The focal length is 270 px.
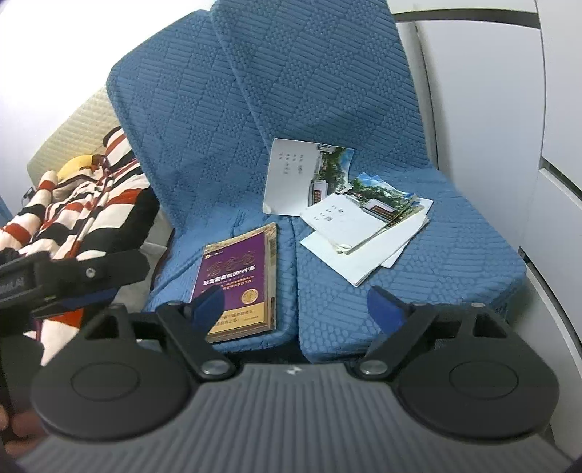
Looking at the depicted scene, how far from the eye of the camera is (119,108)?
529mm

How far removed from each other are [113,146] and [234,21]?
3.985ft

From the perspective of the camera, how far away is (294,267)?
484 mm

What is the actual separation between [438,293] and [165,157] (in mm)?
657

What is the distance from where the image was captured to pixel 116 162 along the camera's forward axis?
114.1cm

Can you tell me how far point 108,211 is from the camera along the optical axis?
62.6 cm

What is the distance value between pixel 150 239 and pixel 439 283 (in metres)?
0.672

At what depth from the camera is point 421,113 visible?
0.589 meters

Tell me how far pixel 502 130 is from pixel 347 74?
318mm

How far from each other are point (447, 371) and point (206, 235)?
661mm

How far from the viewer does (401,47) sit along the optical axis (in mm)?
418

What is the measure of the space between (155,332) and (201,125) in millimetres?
583

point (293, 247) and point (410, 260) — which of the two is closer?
point (410, 260)

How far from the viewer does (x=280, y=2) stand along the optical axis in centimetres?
37.5

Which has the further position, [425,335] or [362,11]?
[362,11]

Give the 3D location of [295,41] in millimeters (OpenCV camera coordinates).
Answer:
(-2, -373, 429)

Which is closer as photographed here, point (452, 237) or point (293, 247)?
point (452, 237)

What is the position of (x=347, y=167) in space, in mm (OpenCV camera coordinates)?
(115, -151, 591)

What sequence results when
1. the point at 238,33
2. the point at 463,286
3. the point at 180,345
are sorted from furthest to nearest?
the point at 238,33 → the point at 463,286 → the point at 180,345

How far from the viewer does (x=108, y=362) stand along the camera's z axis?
51mm

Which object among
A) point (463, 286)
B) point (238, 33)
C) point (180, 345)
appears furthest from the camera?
point (238, 33)

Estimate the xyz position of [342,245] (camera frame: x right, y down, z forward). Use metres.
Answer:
(0.078, 0.020, 0.464)

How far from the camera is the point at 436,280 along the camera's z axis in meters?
0.353
